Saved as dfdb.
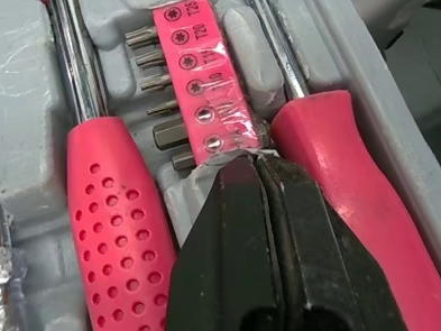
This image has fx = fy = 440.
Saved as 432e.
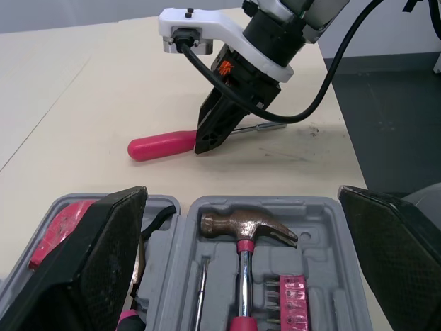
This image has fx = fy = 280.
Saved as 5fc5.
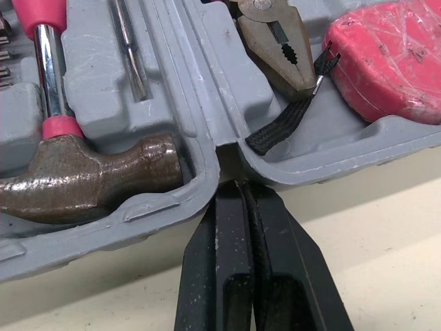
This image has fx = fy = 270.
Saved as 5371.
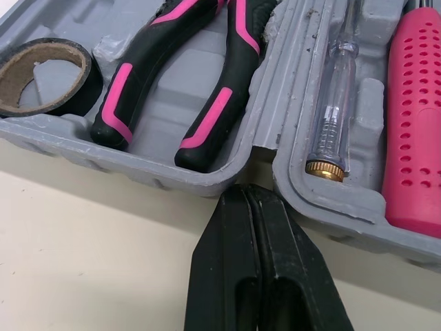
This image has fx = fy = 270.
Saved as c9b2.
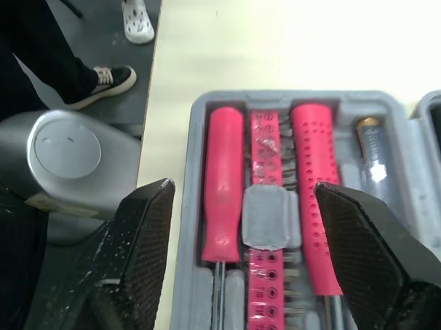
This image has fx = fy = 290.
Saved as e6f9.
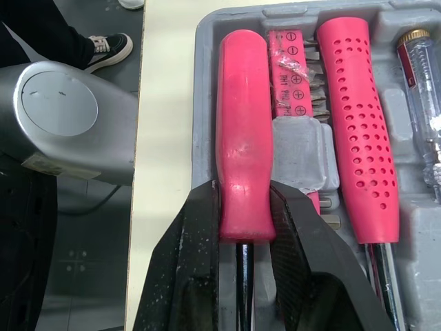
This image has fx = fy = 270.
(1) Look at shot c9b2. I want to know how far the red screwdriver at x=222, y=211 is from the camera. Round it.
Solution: Maybe 5 inches.
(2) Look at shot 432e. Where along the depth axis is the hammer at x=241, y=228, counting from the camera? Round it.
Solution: I'd estimate 8 inches.
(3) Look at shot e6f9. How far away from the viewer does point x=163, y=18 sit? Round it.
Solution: About 6 inches.
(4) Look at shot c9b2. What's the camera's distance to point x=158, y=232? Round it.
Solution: Roughly 3 inches from the viewpoint.
